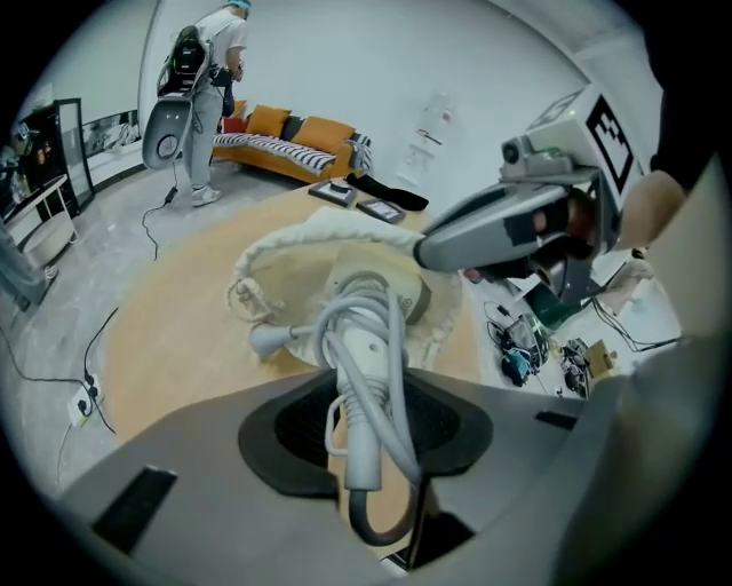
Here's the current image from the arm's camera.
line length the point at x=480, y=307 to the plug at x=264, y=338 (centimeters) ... 149.7
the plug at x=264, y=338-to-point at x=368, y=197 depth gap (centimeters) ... 43.3
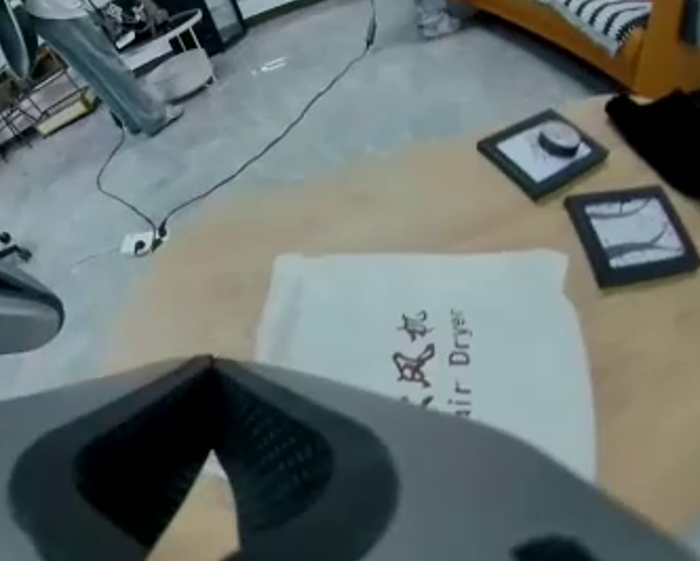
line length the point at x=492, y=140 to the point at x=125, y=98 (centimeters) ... 169.6
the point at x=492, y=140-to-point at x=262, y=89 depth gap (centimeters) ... 104.2
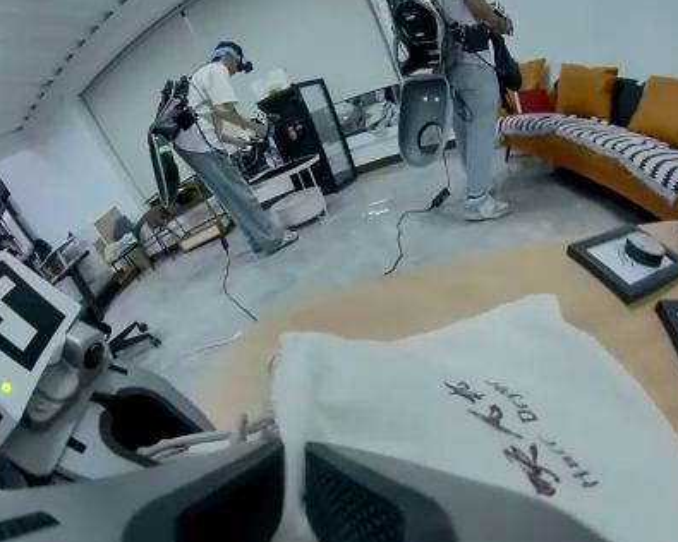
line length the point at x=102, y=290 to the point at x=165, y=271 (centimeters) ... 158.5
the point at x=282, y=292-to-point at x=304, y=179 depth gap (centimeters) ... 102.5
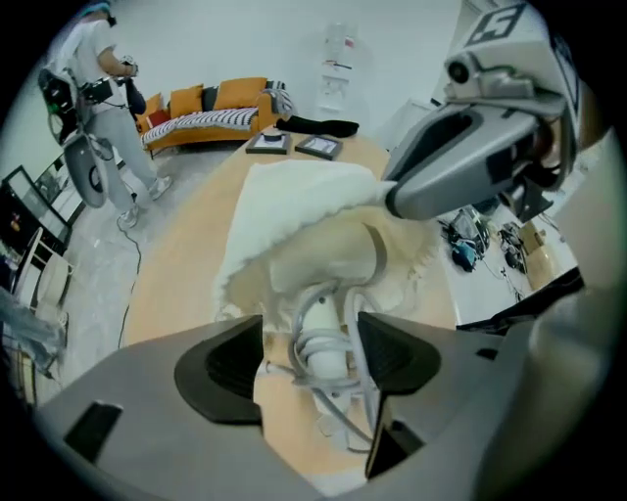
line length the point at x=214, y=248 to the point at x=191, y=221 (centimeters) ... 7.7
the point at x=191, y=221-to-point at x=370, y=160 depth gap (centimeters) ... 20.3
